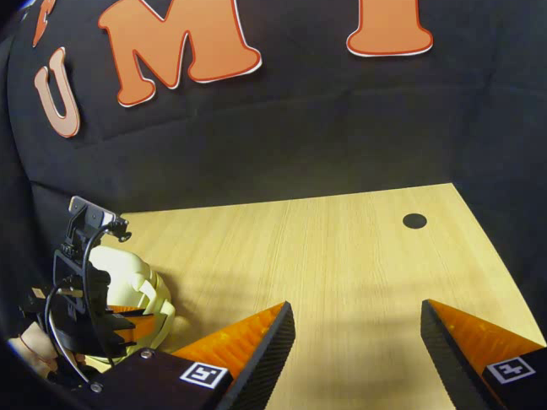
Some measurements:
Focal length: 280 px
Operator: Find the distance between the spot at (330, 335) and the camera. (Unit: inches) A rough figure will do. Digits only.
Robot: 15
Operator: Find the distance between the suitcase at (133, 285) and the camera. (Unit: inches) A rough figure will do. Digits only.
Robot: 17
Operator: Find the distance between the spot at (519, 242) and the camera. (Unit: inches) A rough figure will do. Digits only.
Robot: 20
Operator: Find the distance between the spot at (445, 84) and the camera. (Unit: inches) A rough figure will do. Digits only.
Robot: 16
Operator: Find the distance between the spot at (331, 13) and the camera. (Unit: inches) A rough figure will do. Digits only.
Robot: 14
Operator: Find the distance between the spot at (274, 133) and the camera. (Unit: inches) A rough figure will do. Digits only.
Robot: 22
